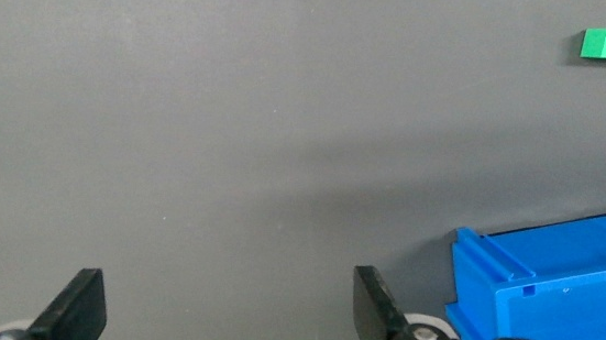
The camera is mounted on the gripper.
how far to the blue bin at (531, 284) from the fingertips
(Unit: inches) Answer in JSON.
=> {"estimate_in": 16.5}
